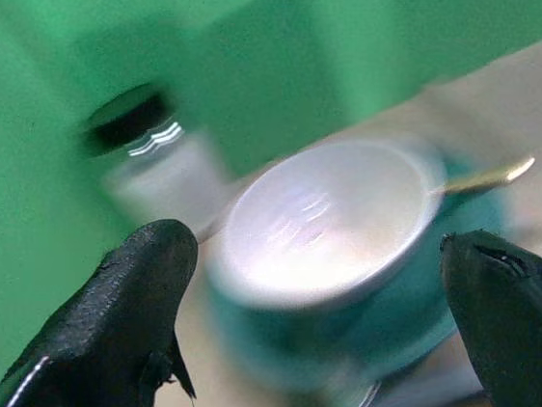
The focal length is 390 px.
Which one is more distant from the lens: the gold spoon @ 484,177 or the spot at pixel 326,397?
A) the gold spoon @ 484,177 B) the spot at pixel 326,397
A
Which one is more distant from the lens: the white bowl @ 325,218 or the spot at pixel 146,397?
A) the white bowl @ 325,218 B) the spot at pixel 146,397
A
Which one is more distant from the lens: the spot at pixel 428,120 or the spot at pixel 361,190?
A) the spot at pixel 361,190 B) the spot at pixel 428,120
B
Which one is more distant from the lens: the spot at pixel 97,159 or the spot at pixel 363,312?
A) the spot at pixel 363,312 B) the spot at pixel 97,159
B
